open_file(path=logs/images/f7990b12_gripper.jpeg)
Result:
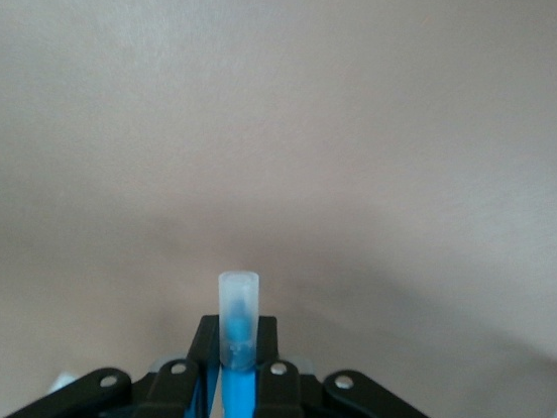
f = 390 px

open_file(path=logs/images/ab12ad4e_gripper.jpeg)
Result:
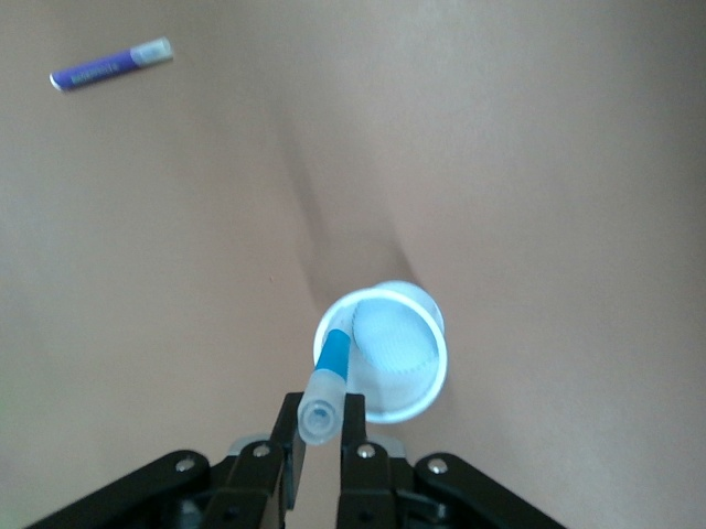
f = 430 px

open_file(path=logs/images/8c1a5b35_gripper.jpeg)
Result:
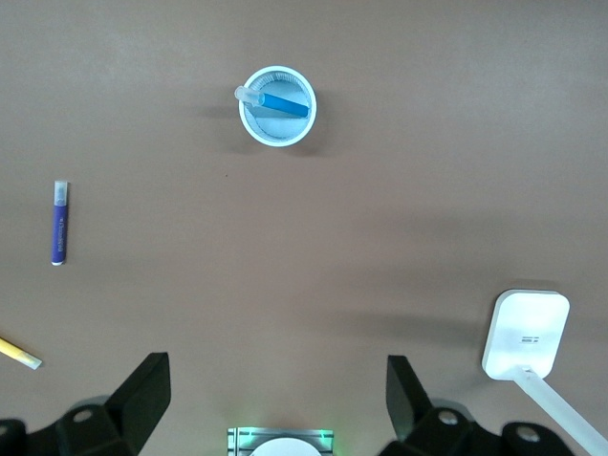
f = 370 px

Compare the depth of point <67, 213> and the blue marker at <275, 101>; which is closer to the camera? blue marker at <275, 101>
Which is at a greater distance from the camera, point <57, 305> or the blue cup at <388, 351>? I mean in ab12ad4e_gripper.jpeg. point <57, 305>
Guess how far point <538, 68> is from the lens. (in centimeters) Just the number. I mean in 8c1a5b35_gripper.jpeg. 51.6
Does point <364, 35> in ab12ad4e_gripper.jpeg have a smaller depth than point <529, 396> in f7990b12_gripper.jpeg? No
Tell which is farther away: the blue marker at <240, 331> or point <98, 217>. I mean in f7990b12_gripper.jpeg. point <98, 217>
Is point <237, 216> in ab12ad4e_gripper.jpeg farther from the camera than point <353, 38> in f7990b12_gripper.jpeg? Yes
